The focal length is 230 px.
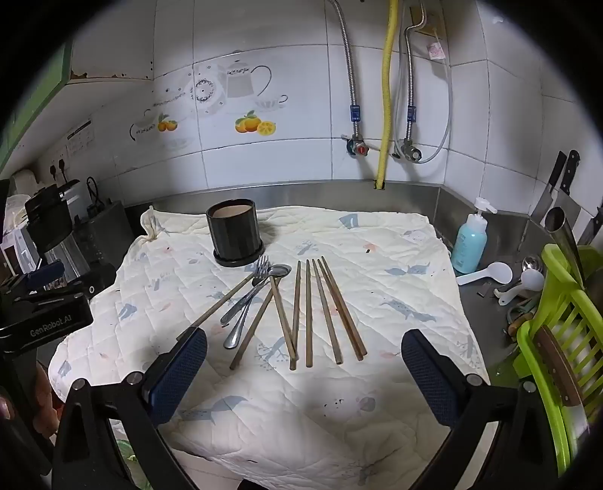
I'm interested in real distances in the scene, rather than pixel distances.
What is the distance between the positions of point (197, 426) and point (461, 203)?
2.141ft

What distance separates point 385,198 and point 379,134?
0.552 feet

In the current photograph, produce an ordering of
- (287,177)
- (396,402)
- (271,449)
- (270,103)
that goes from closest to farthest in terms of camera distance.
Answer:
(271,449) → (396,402) → (270,103) → (287,177)

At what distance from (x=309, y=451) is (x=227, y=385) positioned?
0.13 m

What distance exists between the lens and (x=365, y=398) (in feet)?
0.74

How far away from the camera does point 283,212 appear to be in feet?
1.88

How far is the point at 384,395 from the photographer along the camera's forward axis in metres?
0.23

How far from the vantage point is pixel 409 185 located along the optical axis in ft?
1.77

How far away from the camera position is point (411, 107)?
402mm

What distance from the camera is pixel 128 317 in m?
0.34

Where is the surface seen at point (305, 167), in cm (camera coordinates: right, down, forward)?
(0.6, -22.9, 54.4)

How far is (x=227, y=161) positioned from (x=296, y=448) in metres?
0.60

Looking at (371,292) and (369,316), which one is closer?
(369,316)

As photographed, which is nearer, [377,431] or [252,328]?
[377,431]

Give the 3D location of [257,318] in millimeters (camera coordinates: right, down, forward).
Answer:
(-72, 92, 344)

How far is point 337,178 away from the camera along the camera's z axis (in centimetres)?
56.0

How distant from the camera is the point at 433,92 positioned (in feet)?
1.31

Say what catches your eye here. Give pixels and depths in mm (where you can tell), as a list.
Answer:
- black cylindrical cup (236,234): 429 mm
- blue soap bottle (469,241): 378 mm
- quilted cloth (396,271): 418 mm
- metal fork (261,271): 445 mm
- green dish rack (558,339)
- metal spoon (281,270): 444 mm
